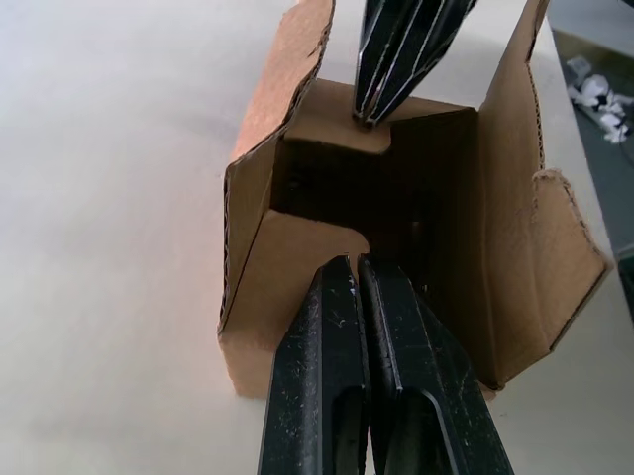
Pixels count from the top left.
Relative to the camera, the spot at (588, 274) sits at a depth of 63 mm.
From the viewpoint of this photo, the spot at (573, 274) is 67 mm away.
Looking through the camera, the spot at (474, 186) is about 119 mm away.
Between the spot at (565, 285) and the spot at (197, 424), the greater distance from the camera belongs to the spot at (197, 424).
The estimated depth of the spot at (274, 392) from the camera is 58 mm.
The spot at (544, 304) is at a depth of 75 mm.
